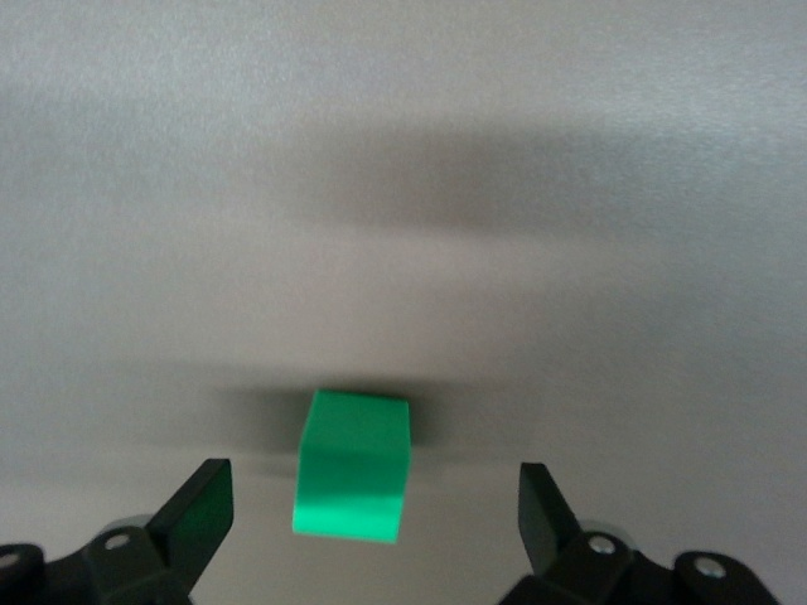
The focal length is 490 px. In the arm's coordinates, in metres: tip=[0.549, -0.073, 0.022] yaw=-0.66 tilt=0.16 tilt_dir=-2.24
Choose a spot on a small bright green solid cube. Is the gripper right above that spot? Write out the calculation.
Small bright green solid cube: at (357, 444)
Going straight down, the gripper lands at: (376, 492)
Gap right in the image ≈ -0.005 m
Gap up in the image ≈ 0.020 m
Image right, in the arm's axes = (cos(yaw), sin(yaw)) = (cos(-0.66), sin(-0.66)) = (0.790, -0.613)
Image up, in the arm's axes = (-sin(yaw), cos(yaw)) = (0.613, 0.790)
Move = gap right × image right + gap up × image up = -0.005 × (0.790, -0.613) + 0.020 × (0.613, 0.790) = (0.008, 0.019) m
Goal = tip + move = (0.549, -0.073) + (0.008, 0.019) = (0.557, -0.054) m
Length of the move = √(0.008² + 0.019²) = 0.021 m
Lined up (within 0.02 m)? 0.021 ≥ 0.02, so no
